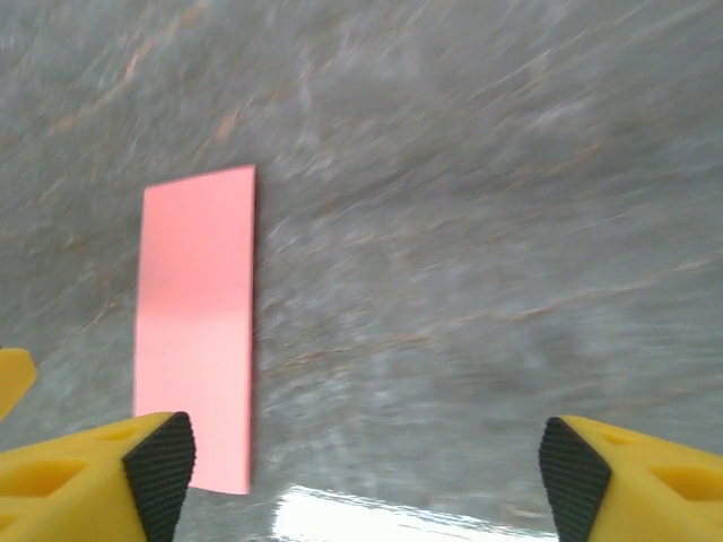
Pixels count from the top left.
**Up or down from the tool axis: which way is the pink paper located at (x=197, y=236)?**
Down.

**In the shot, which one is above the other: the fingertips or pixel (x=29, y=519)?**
The fingertips.

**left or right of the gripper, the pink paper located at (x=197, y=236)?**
Left.

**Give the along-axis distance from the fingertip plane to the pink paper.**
20.1 cm.

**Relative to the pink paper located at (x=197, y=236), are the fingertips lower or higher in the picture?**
Lower.

